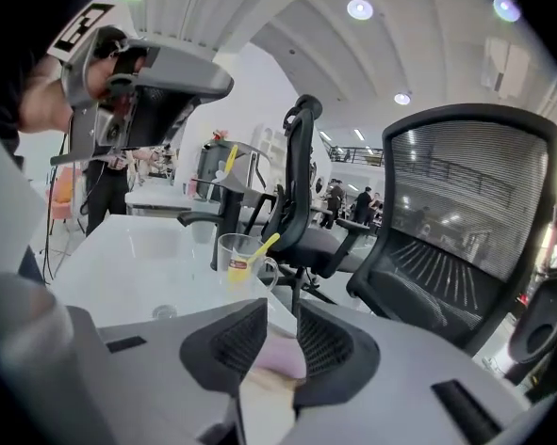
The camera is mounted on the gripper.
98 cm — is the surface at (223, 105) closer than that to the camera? No
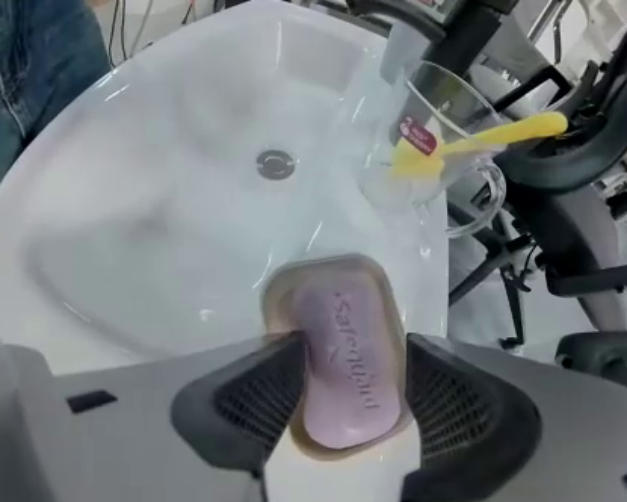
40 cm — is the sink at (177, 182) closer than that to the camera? Yes
